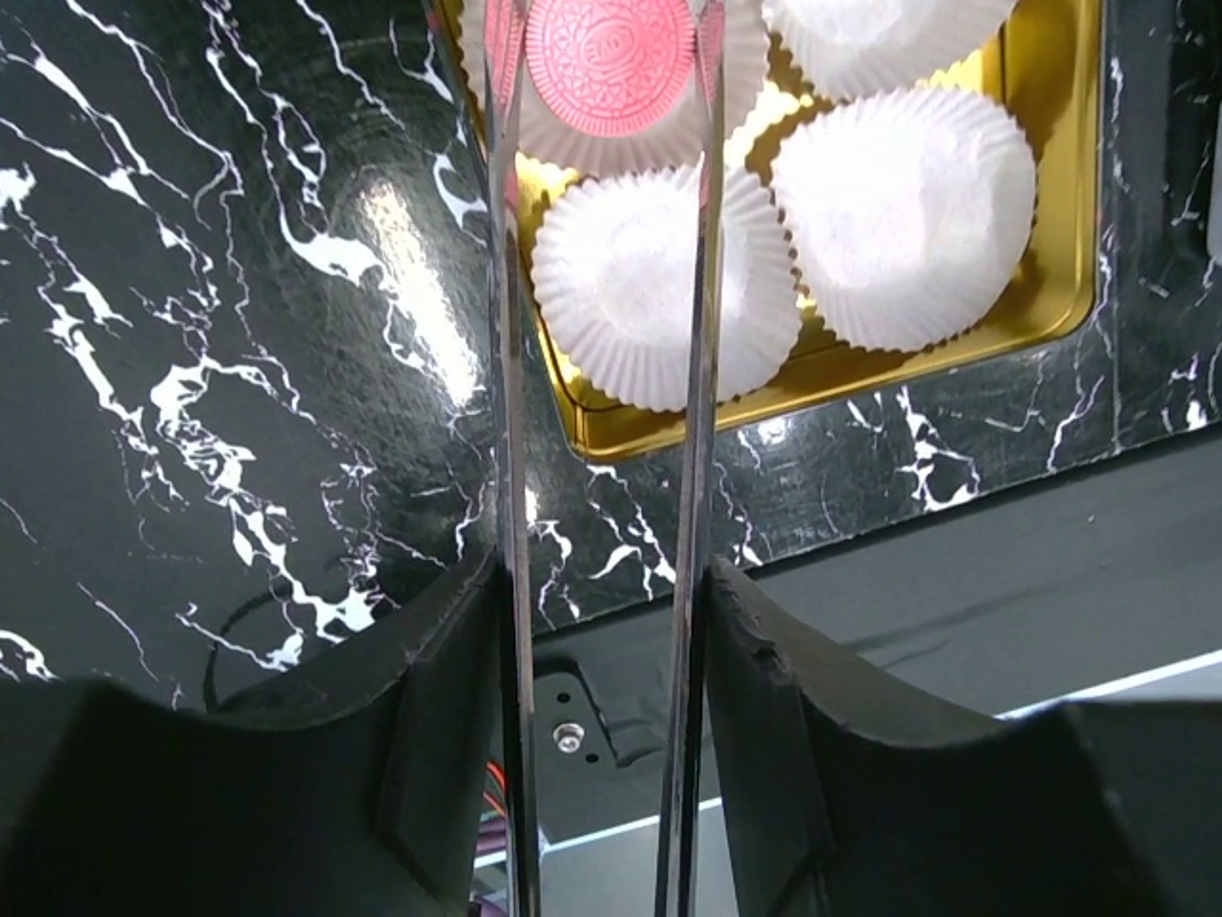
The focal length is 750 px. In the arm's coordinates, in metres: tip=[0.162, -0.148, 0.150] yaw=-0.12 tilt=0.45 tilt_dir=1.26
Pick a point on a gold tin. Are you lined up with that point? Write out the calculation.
Gold tin: at (1037, 67)
Going straight down, the gripper lands at: (577, 371)
Offset right in the image ≈ 0.141 m
Offset up in the image ≈ 0.098 m
Image right, in the arm's axes = (cos(yaw), sin(yaw)) = (cos(-0.12), sin(-0.12)) = (0.993, -0.120)
Image up, in the arm's axes = (-sin(yaw), cos(yaw)) = (0.120, 0.993)
Move = offset right · image right + offset up · image up = 0.141 · (0.993, -0.120) + 0.098 · (0.120, 0.993) = (0.152, 0.080) m
Goal = tip + move = (0.162, -0.148) + (0.152, 0.080) = (0.314, -0.068) m
Length of the move = √(0.152² + 0.080²) = 0.172 m
Lined up (within 0.02 m)? 0.172 ≥ 0.02, so no
